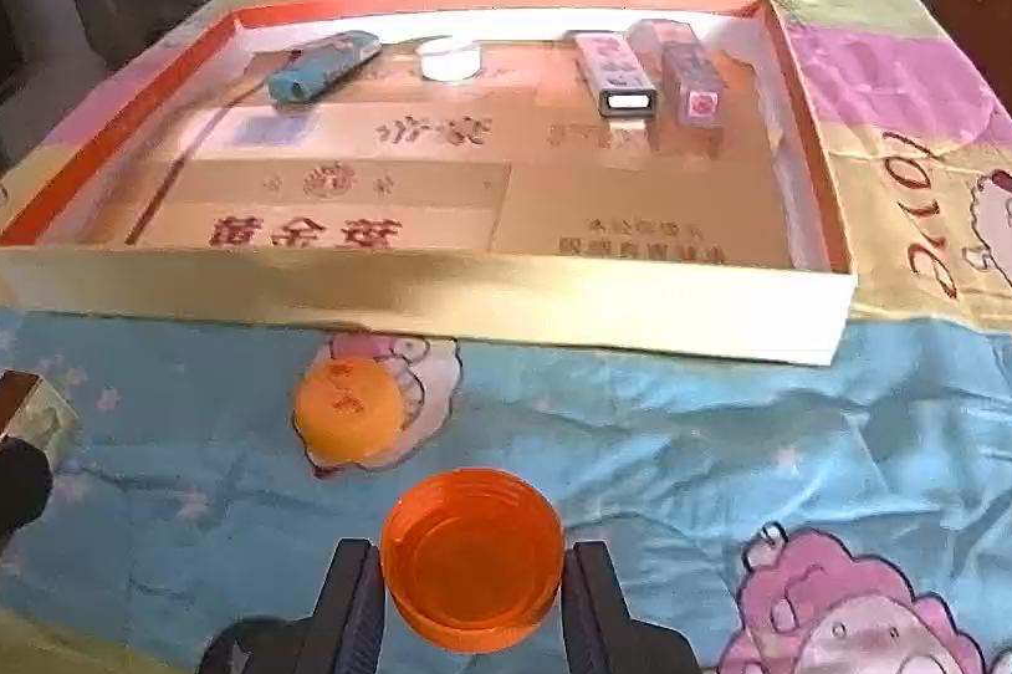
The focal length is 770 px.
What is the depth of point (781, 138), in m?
0.29
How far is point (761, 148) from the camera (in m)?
0.29
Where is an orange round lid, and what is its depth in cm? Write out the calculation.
Pixel: (474, 558)
Endpoints: (472, 468), (472, 654)
Size in pixels = 654 - 468 = 186 px
Actual size ≈ 3.1 cm
Depth = focal length × actual size / size in pixels = 770 × 3.1 / 186 = 12.8 cm
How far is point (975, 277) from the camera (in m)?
0.23
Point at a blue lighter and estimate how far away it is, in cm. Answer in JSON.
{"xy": [321, 71], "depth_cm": 35.0}
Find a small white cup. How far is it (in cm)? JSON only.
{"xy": [448, 57], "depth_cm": 35.0}
